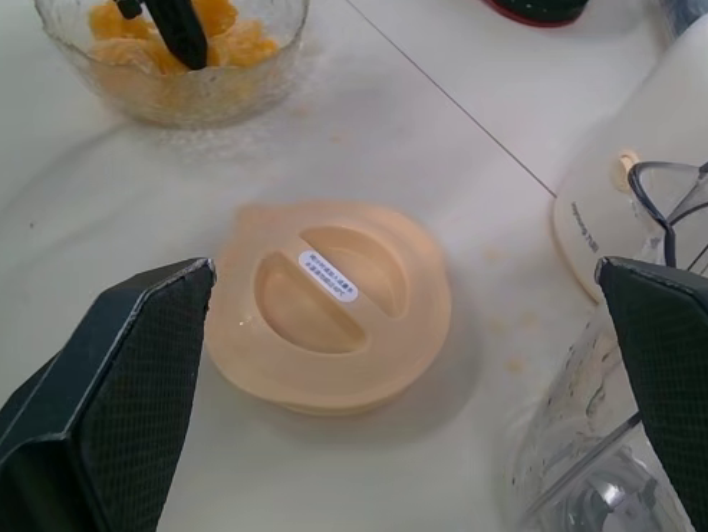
Along the viewing direction, how far away is the point at (336, 255)?
Answer:
~0.324 meters
Taking the point at (296, 341) as the closer one, how much farther is the point at (89, 154)?
Answer:
~0.075 meters
Between the point at (582, 7) and the point at (260, 281), what's closest to the camera?
Answer:
The point at (260, 281)
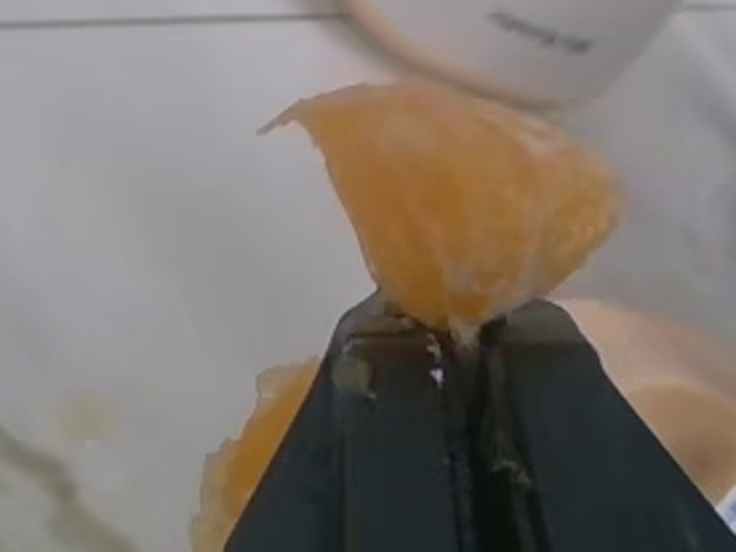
Along the viewing direction, how far away is the point at (129, 382)?
Answer:
~0.227 meters
Taking the point at (518, 433) as the closer one, how much farther is the point at (65, 540)?
Answer:
~0.128 meters
Between the point at (710, 382) and the point at (545, 364), what's closest to the camera?
Answer:
The point at (545, 364)
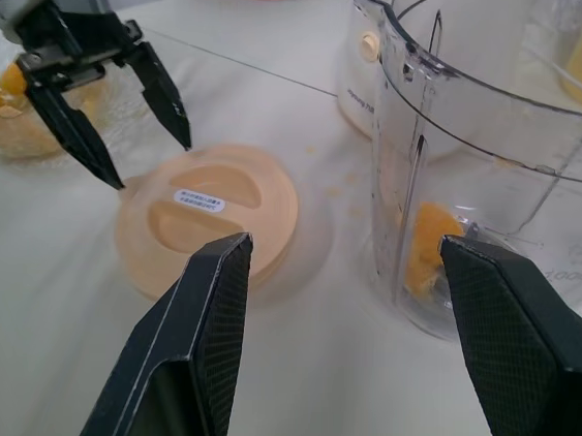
Along the viewing direction, how far away is the point at (78, 342)?
Answer:
~0.249 meters
Between the point at (407, 168) and the point at (358, 70), what's closest to the camera?
Answer:
The point at (407, 168)
